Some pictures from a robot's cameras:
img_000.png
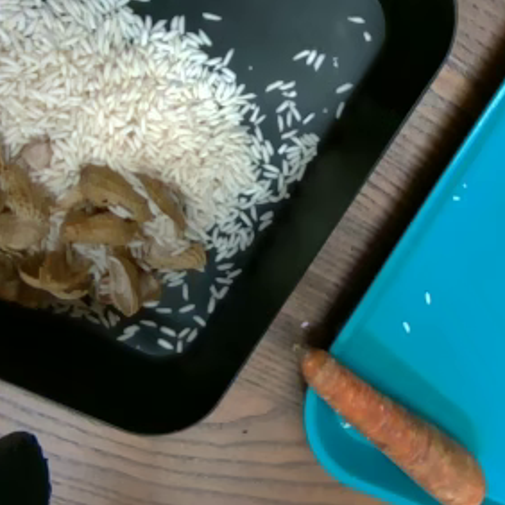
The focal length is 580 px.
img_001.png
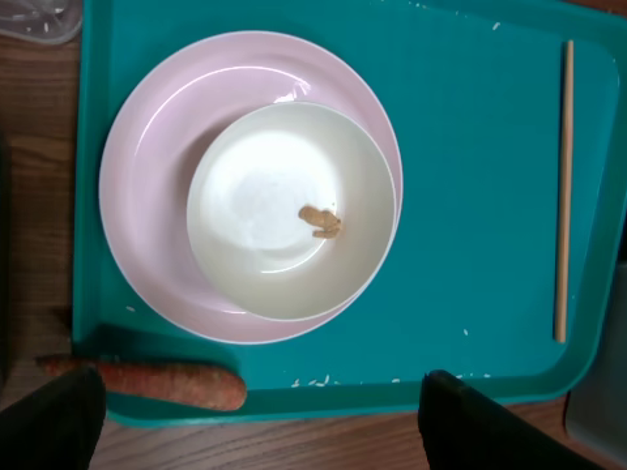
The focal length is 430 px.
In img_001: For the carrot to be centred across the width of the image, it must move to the right.
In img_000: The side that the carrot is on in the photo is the right.
